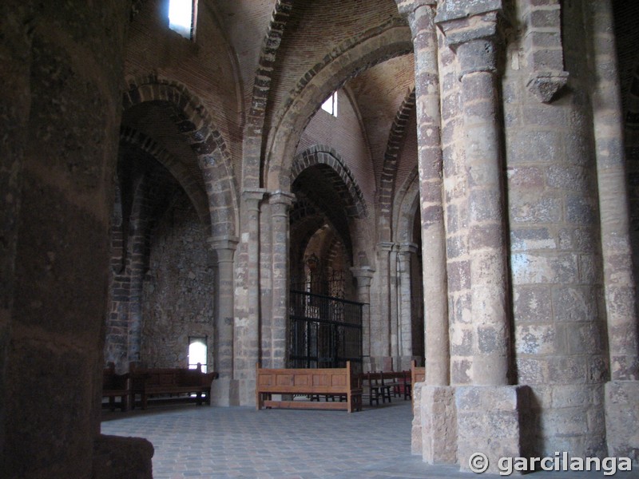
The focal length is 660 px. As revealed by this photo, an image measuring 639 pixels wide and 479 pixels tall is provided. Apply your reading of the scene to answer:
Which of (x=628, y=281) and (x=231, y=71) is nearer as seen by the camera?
(x=628, y=281)

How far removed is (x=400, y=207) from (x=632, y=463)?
14847 millimetres

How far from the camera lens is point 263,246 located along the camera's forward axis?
15.1m

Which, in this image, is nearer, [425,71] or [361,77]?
[425,71]

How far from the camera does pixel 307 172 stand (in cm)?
2072

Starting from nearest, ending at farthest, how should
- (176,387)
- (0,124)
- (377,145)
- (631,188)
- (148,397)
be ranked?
(0,124)
(631,188)
(176,387)
(148,397)
(377,145)

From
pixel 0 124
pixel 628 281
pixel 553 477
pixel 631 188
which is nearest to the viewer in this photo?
pixel 0 124

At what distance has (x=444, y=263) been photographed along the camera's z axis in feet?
21.3

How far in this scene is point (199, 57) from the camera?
14.5 metres

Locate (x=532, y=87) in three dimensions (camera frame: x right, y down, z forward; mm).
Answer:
(2044, -1461, 6367)

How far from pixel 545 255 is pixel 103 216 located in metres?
5.04

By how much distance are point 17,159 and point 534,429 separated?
539cm

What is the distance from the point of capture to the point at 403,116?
18969 millimetres

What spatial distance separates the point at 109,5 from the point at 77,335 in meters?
0.96

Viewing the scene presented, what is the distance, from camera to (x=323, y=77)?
15211mm

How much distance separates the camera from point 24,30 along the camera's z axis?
1477 millimetres

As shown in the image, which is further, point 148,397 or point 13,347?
point 148,397

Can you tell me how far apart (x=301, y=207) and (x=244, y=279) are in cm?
1022

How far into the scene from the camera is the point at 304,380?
1270 cm

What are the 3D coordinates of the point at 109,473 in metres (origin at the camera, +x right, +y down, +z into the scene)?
(-0.60, 0.67, 1.90)

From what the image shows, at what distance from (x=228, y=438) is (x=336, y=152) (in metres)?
11.8

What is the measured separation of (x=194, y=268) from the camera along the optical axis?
2106 centimetres

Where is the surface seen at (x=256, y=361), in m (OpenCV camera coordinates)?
(-1.36, 2.65, 14.41)
